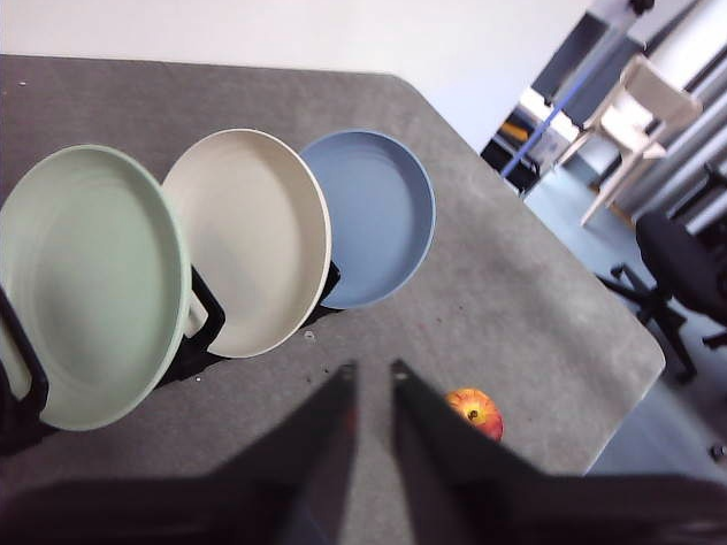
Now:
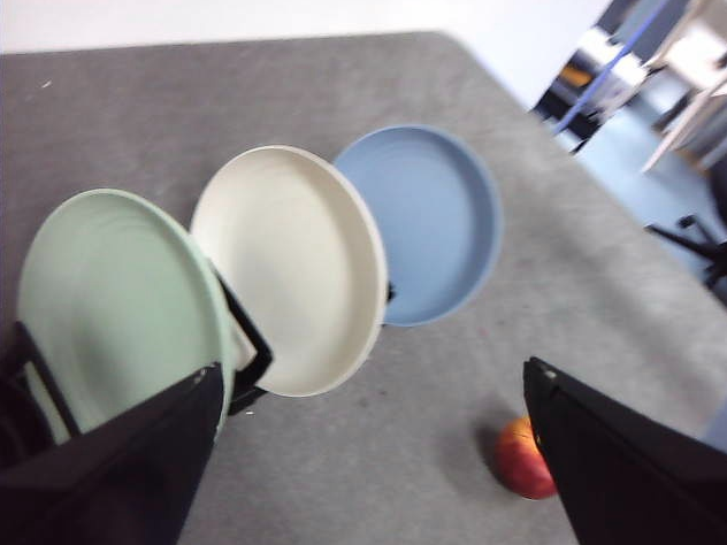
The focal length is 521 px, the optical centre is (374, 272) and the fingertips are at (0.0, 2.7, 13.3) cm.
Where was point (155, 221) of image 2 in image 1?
[129, 175]
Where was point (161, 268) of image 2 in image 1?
[130, 221]
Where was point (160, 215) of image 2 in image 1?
[135, 166]
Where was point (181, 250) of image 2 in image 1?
[151, 200]
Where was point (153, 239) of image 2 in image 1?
[124, 196]
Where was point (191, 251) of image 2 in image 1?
[162, 198]
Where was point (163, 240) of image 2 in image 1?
[134, 196]
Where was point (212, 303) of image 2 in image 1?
[177, 247]
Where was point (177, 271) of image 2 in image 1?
[144, 225]
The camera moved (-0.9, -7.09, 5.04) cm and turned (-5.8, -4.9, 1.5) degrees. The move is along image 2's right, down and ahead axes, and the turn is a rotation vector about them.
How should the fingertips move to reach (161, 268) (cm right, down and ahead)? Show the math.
Match in image 1: (130, 221)
Lens distortion: small
With the camera's turn undone = (130, 221) rotated by (5.8, 4.9, -1.5) degrees = (177, 176)
Parallax in y = 176 − 268 = -92 px
Pixels from centre = 176 − 272 = -96 px
Depth = (focal length × move down − pixels from centre × move ahead) / parallax = (521 × (-7.09) − (-96) × 5.04) / (-92) = (-3693.89 − (-483.84)) / (-92) = -3210.05 / (-92) = 34.9 cm
Right of the camera = (x − centre x) × depth / focal length = (161 − 374) × 34.9 / 521 = -14.3 cm
Down from the camera = (y − centre y) × depth / focal length = (268 − 272) × 34.9 / 521 = -0.3 cm
From the fingertips = (right, down, depth) − fingertips = (-14.3, -0.3, 34.9) − (0.0, 2.7, 13.3) = (-14.3, -3.0, 21.6) cm
Between the fingers? no
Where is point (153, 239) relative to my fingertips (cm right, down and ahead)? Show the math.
Match in image 1: (124, 196)
Lens distortion: small
With the camera's turn undone = (124, 196) rotated by (5.8, 4.9, -1.5) degrees = (170, 151)
Parallax in y = 151 − 239 = -88 px
Pixels from centre = 151 − 272 = -121 px
Depth = (focal length × move down − pixels from centre × move ahead) / parallax = (521 × (-7.09) − (-121) × 5.04) / (-88) = (-3693.89 − (-609.84)) / (-88) = -3084.05 / (-88) = 35.0 cm
Right of the camera = (x − centre x) × depth / focal length = (153 − 374) × 35.0 / 521 = -14.8 cm
Down from the camera = (y − centre y) × depth / focal length = (239 − 272) × 35.0 / 521 = -2.2 cm
From the fingertips = (right, down, depth) − fingertips = (-14.8, -2.2, 35.0) − (0.0, 2.7, 13.3) = (-14.8, -4.9, 21.7) cm
Between the fingers? no
